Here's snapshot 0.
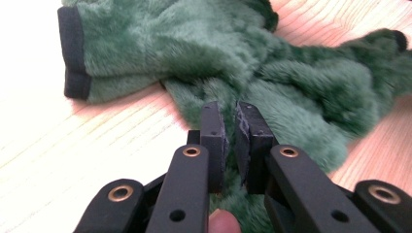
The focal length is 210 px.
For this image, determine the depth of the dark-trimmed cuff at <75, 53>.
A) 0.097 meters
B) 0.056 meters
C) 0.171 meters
A)
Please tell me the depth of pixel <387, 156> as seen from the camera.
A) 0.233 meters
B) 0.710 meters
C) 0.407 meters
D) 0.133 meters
D)
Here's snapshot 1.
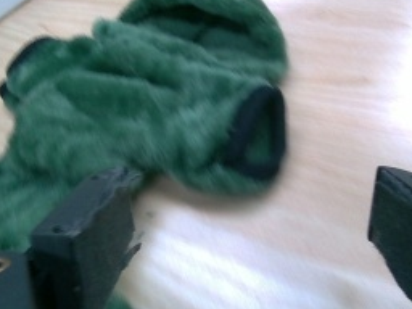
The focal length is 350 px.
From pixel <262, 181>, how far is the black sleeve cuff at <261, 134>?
0.025 meters
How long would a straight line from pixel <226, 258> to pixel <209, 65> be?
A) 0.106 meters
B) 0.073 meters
A)
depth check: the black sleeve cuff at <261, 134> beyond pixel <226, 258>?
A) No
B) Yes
B)
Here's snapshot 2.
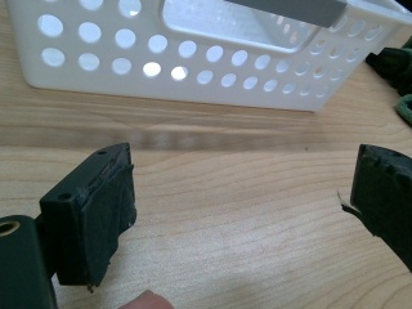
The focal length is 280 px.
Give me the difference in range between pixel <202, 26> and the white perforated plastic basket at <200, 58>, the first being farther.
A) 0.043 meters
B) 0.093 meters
B)
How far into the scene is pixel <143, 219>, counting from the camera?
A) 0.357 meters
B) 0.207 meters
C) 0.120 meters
C)
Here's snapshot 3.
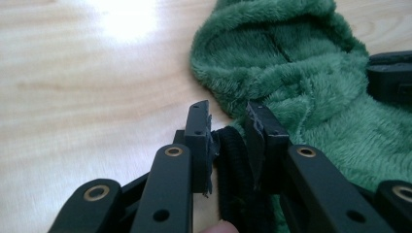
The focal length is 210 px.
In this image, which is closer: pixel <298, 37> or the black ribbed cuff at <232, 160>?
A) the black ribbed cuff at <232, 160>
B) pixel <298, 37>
A)
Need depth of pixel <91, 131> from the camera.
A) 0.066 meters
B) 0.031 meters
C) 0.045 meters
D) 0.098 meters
D)
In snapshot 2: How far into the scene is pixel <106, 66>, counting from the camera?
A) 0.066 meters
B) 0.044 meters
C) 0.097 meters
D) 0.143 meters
D)
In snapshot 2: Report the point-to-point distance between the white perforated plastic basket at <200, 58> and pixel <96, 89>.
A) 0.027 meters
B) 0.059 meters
B)
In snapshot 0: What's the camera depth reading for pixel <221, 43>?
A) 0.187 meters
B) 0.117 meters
B)
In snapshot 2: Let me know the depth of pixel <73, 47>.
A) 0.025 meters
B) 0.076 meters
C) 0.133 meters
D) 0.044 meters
C)
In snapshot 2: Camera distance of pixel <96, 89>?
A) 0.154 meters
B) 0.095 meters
A)
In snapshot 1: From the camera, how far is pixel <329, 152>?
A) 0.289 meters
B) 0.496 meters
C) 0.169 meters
C)
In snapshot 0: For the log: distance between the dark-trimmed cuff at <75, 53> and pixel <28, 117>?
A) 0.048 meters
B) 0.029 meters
A)
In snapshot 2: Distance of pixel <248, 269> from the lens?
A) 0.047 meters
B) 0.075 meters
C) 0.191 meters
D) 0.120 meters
D)
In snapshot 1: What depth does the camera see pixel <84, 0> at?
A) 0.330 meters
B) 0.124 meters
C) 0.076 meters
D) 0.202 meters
A)
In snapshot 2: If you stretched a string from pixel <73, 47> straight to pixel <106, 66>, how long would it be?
0.017 meters
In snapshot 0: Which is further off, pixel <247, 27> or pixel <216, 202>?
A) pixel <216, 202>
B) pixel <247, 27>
B)
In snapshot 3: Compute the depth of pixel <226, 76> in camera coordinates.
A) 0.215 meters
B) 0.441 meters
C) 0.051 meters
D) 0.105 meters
D)
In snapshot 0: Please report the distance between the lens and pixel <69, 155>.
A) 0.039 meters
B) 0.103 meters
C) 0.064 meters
B)
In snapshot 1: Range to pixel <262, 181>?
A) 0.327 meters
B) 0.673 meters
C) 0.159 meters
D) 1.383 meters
C)
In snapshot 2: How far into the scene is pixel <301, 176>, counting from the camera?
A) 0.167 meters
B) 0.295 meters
A)
